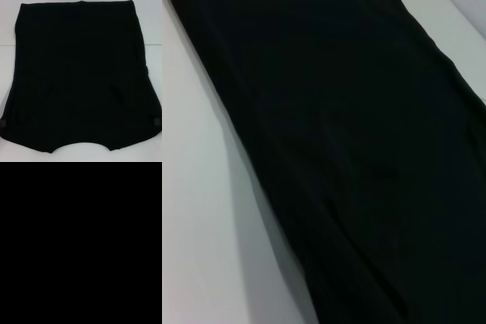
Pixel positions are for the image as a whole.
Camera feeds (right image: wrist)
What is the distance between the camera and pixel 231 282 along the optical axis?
22.1cm

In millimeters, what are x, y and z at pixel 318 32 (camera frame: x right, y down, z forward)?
(-6, -153, 487)

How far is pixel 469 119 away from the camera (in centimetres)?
58.4

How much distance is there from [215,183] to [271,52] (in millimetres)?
189

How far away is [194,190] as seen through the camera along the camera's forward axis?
241mm

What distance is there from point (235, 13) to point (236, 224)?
0.241 meters

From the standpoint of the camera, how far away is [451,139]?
0.511m

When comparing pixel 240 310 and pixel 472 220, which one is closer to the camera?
pixel 240 310

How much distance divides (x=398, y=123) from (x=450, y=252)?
0.155 meters

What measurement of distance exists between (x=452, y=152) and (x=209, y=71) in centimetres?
29.7

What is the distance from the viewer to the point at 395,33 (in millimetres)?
647

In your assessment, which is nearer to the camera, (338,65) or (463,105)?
(338,65)

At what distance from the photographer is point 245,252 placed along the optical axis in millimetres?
238

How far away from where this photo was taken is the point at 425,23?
2.688ft

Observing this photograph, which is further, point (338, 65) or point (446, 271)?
point (338, 65)

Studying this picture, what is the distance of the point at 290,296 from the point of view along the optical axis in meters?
0.238

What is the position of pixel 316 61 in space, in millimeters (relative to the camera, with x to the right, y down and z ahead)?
(-8, -108, 442)
